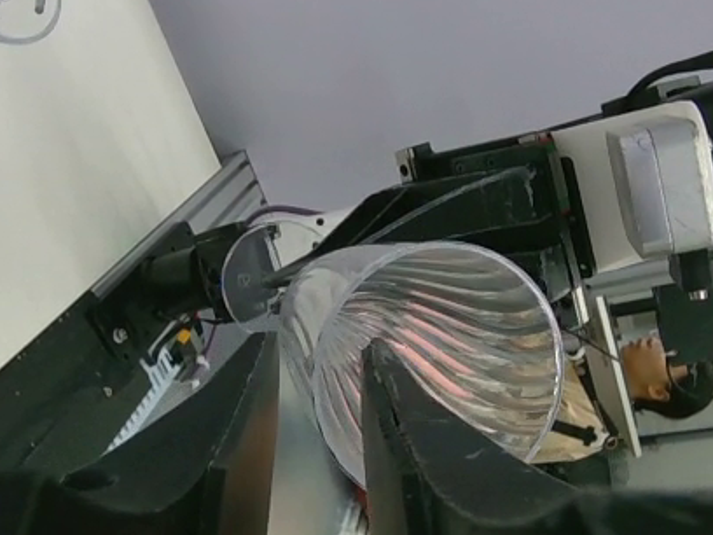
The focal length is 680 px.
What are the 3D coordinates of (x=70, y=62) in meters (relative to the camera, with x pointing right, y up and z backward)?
(-0.272, 0.196, -0.630)

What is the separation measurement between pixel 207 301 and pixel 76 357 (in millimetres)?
128

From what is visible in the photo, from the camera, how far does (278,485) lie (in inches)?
32.38

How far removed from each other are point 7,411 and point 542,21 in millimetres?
650

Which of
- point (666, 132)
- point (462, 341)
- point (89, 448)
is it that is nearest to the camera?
point (462, 341)

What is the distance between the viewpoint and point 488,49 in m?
0.783

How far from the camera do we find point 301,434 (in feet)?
2.973

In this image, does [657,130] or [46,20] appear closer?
[657,130]

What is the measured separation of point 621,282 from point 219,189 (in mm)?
523

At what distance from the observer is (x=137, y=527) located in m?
0.044

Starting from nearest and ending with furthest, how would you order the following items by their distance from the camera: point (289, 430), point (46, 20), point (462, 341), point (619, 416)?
point (462, 341) < point (46, 20) < point (289, 430) < point (619, 416)

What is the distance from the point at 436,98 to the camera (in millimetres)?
827

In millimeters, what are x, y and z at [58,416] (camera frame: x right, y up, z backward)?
(-235, -118, -523)

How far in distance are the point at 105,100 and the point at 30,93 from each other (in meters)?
0.103

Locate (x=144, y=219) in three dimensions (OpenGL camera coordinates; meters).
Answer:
(-0.218, 0.049, -0.688)

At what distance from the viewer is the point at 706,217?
0.223 m

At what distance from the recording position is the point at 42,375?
51.8 cm

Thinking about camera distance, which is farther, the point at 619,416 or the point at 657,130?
the point at 619,416

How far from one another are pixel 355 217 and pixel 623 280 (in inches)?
25.93

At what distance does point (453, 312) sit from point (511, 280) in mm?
15

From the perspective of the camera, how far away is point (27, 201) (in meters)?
0.541

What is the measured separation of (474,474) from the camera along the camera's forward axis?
0.076m

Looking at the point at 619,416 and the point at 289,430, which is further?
the point at 619,416
